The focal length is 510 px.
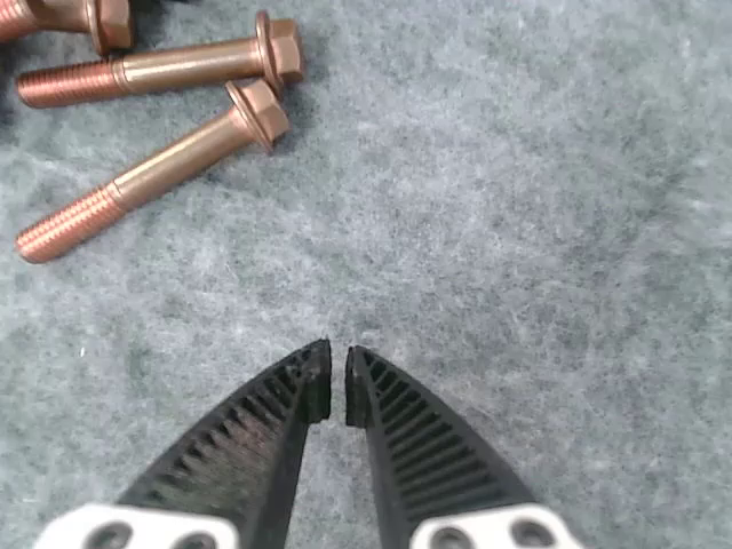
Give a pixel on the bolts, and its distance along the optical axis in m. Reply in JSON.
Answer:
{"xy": [154, 169], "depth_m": 0.129}

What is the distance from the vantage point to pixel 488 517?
0.07 meters

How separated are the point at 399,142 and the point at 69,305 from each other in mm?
97

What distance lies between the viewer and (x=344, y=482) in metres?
0.13

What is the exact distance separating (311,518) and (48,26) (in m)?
0.14

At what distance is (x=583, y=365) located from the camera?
139 mm

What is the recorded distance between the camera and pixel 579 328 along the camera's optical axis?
0.14 metres

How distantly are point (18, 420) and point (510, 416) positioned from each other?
12.6 centimetres

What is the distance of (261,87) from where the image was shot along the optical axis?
12.7 cm

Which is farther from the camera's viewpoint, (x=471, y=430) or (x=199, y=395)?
(x=199, y=395)

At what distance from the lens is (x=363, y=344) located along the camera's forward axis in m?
0.14

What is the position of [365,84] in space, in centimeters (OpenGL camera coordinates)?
(-0.3, 5.4, -14.5)

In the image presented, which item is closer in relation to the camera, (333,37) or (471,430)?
(471,430)

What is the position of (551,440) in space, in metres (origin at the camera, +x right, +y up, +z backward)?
(0.046, -0.044, -0.136)

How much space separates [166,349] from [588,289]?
0.373 feet

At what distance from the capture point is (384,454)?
92 mm

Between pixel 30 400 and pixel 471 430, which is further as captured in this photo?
pixel 30 400

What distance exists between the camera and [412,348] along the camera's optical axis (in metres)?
0.14
